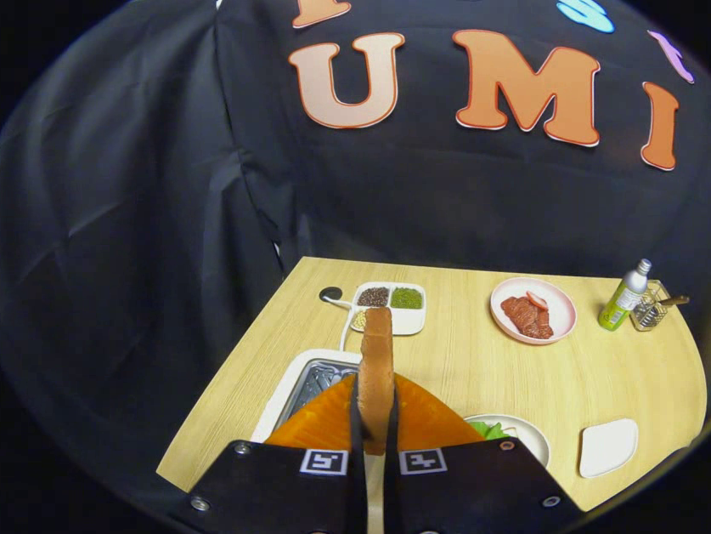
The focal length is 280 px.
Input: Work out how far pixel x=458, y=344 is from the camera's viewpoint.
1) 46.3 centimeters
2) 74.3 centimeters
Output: 1) 46.3 centimeters
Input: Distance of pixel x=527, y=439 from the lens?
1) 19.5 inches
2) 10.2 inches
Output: 2) 10.2 inches
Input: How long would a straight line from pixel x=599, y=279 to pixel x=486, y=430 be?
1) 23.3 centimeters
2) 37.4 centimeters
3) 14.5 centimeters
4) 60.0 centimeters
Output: 4) 60.0 centimeters
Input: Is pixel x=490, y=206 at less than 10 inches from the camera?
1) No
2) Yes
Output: 1) No
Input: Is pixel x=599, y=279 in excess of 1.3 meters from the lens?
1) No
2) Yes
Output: 1) No
